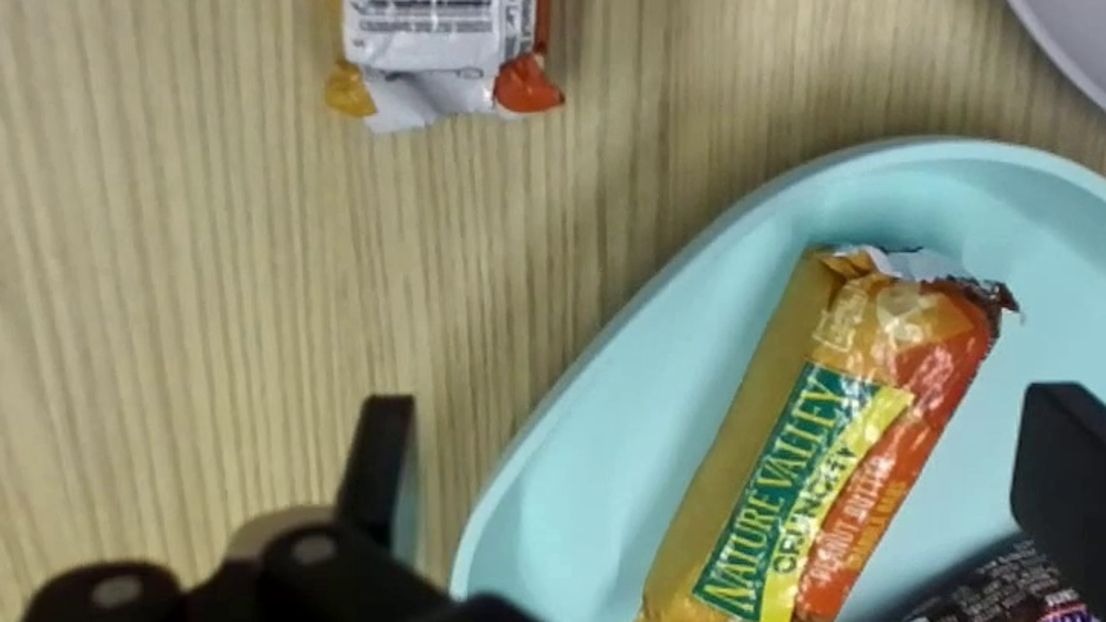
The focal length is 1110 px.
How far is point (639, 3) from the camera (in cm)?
22.6
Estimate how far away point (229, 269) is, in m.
0.247
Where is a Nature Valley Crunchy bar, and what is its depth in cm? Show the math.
Location: (882, 330)
Opposite edges: (721, 426), (889, 522)
Size in the image = sqrt((889 - 721)^2 + (522 - 426)^2) = 193 px
Physical size: about 4.2 cm
Depth = focal length * physical size / size in the image = 1110 * 4.2 / 193 = 24.2 cm
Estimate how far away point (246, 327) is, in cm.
25.3
